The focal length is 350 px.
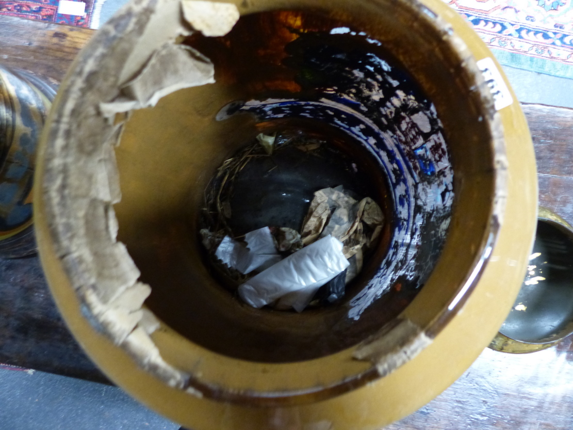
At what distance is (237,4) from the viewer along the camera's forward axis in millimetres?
299

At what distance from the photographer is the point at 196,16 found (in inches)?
11.5

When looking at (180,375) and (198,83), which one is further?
(198,83)

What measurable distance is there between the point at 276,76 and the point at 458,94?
0.25 metres

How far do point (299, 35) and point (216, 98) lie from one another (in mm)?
139

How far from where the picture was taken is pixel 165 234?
48 centimetres

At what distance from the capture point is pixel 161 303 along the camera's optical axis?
0.36m

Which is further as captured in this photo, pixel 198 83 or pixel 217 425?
pixel 198 83

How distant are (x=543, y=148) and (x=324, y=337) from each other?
43 cm

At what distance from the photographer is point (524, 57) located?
2.90 feet

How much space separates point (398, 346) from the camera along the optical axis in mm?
254

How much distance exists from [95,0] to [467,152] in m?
0.96

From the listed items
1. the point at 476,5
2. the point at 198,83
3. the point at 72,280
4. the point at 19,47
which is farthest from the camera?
the point at 476,5

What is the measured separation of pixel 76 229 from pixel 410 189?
0.39 meters

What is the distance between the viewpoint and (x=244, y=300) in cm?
54

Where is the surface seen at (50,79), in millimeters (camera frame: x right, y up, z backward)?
(-327, 187, -492)

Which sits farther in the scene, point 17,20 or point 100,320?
point 17,20

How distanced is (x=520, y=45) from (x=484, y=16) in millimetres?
119

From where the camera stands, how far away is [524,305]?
582mm

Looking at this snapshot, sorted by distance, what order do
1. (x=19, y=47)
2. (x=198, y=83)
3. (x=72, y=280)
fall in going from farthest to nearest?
1. (x=19, y=47)
2. (x=198, y=83)
3. (x=72, y=280)

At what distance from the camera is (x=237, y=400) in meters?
0.25

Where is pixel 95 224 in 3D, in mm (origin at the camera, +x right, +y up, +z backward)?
(-150, -8, -278)

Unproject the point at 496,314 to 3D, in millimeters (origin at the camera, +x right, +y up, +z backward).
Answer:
(165, -78, -279)
